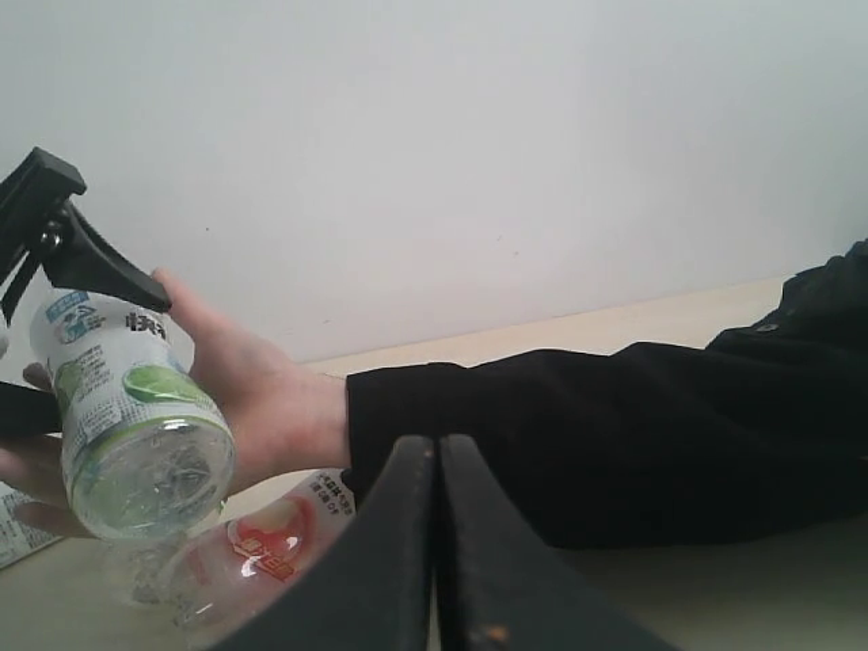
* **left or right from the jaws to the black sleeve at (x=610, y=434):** Right
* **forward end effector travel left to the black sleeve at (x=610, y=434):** 6.7in
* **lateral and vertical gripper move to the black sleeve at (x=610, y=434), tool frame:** 3.3in to the right, then 3.8in down
